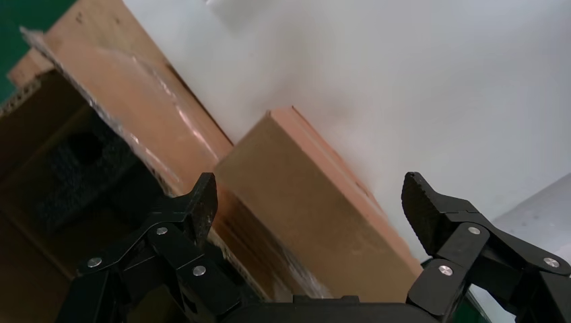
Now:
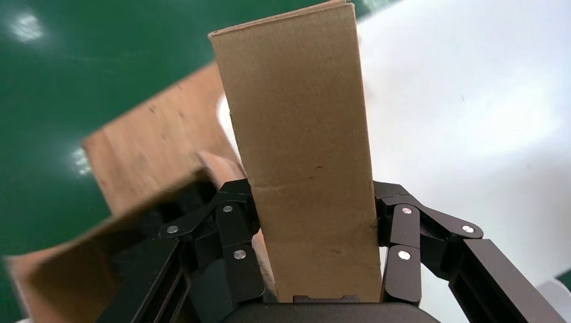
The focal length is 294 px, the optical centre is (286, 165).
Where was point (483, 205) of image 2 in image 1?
[512, 85]
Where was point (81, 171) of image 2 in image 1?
out of view
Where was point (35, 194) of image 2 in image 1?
out of view
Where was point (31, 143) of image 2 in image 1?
out of view
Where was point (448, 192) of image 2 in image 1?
[462, 74]
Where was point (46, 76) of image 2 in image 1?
out of view
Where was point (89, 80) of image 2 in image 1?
out of view
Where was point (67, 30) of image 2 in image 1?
out of view
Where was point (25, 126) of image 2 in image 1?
out of view
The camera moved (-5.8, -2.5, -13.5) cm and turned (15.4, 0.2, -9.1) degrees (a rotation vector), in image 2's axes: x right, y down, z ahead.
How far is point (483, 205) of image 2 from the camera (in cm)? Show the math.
In image 1: (512, 85)
Lens distortion: small
With the camera's turn undone = (512, 85) rotated by (-15.4, -0.2, 9.1) degrees = (509, 201)
Parallax in x = 509 − 483 = 26 px
Pixels from centre = 509 − 286 = 223 px
Depth = (focal length × move right − pixels from centre × move ahead) ÷ parallax = (294 × (-5.8) − 223 × (-13.5)) ÷ 26 = (-1705.2 − (-3010.5)) ÷ 26 = 1305.3 ÷ 26 = 50.2 cm
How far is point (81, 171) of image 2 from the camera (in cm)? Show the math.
In image 1: out of view, so can't triangulate
Depth by eye ≈ 55.7 cm
